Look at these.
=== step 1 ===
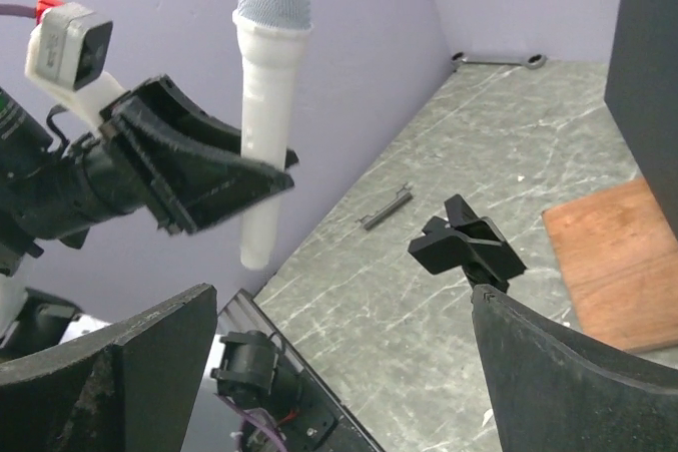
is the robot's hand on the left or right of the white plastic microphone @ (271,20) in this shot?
right
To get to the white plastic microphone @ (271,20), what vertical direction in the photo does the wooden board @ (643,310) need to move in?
up
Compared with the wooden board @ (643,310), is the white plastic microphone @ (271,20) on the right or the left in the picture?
left
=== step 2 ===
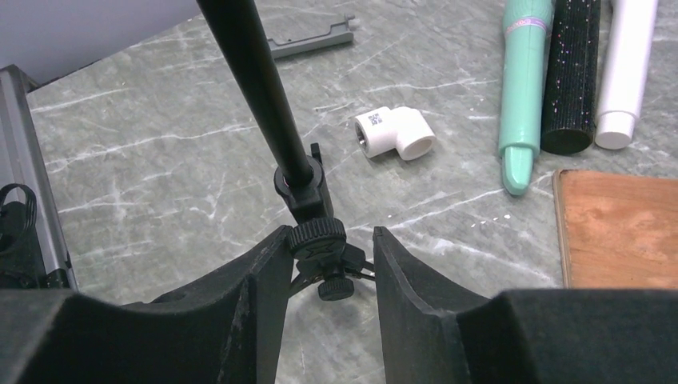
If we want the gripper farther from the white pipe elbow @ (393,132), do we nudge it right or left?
left
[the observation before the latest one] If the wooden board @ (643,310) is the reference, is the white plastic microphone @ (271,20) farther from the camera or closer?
closer
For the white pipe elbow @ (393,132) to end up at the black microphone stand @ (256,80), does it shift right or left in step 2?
left
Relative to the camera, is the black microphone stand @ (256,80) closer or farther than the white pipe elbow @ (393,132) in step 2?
closer
